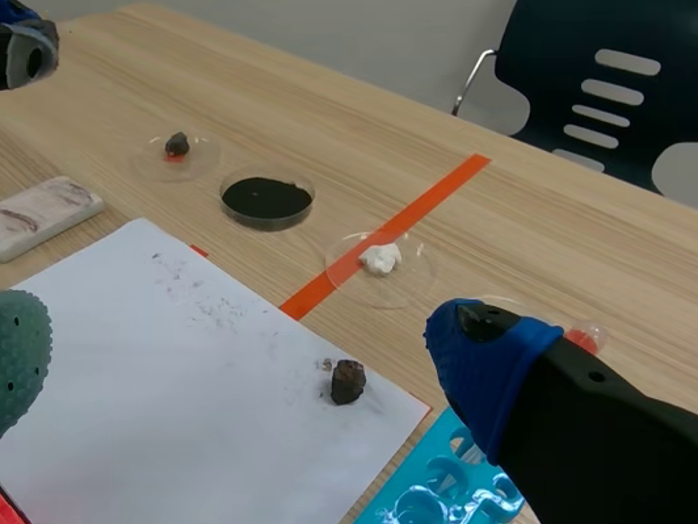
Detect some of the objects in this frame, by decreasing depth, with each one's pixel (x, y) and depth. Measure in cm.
1. clear petri dish: [152, 162], 53.0 cm
2. dark brown rock: [177, 145], 52.4 cm
3. clear petri dish: [263, 197], 48.9 cm
4. black powder: [257, 198], 48.9 cm
5. white crumpled lump: [379, 260], 42.2 cm
6. clear petri dish: [406, 284], 42.1 cm
7. dark brown rock: [348, 378], 33.1 cm

